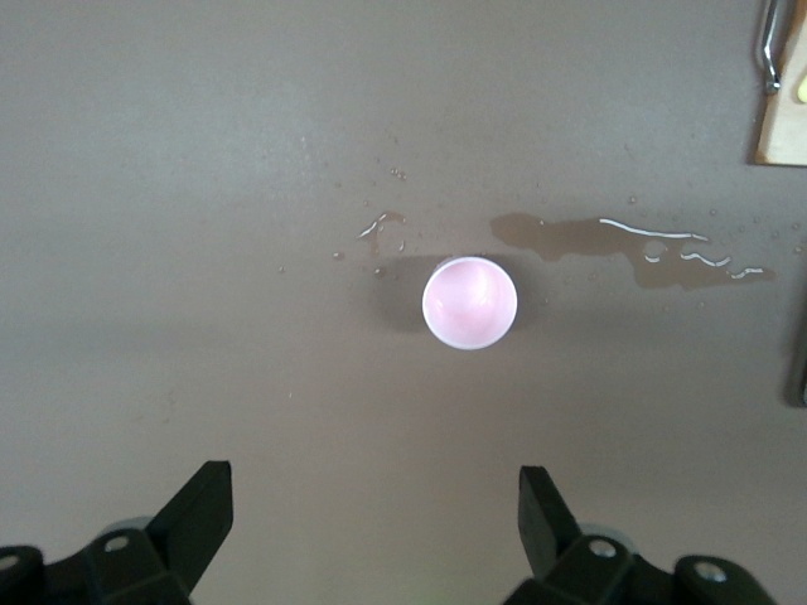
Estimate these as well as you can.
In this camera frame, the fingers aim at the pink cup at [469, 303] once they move up.
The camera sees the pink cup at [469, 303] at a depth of 43.7 cm.
